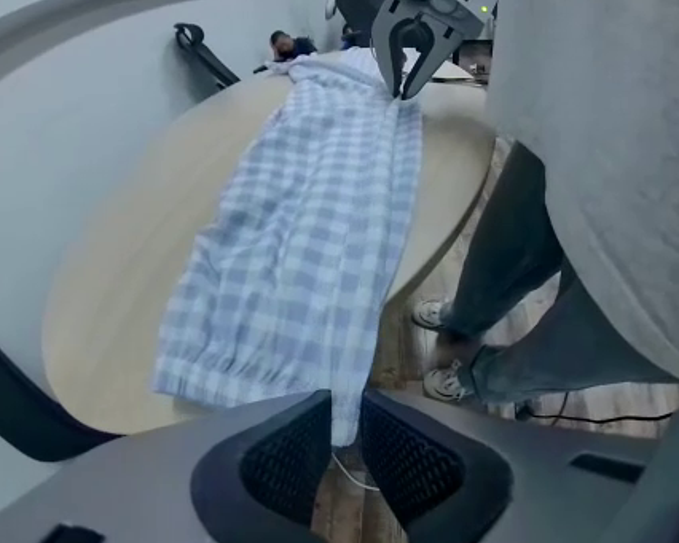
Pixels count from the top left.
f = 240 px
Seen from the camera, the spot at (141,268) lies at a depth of 9.2 inches.
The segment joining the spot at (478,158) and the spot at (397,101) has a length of 5.2 inches.
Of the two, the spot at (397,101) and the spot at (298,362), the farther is the spot at (397,101).
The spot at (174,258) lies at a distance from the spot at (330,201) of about 6.8 inches.
